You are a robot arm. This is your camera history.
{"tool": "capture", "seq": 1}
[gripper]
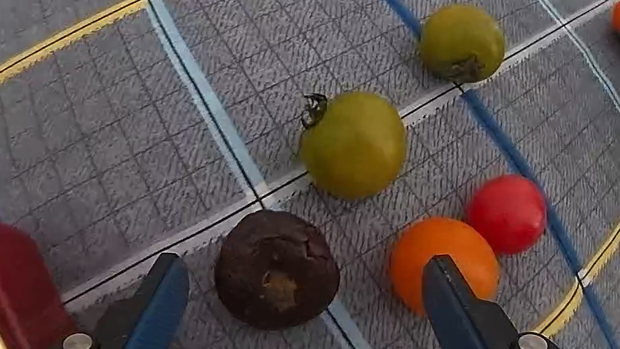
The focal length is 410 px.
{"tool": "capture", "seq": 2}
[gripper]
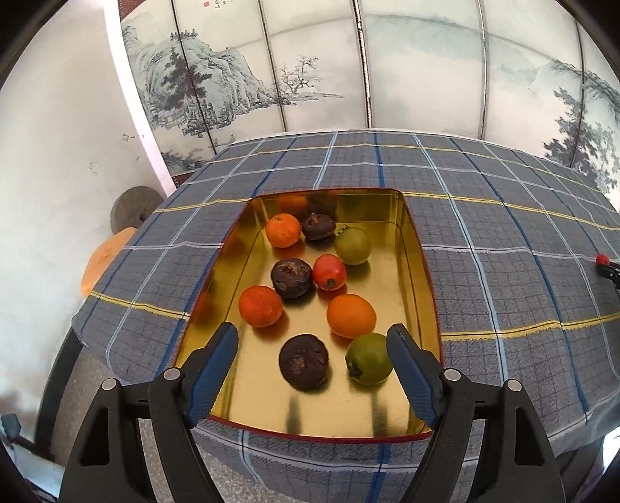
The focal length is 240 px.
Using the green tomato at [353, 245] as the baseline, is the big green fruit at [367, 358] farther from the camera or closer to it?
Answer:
closer
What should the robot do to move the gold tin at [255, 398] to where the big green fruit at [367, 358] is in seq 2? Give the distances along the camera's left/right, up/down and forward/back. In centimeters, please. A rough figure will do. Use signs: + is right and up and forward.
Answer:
8, 5, -2
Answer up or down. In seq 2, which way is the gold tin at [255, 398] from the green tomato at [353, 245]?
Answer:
down
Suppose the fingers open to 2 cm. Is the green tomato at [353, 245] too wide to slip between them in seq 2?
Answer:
yes
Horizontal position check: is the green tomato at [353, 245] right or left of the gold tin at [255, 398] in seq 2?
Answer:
right
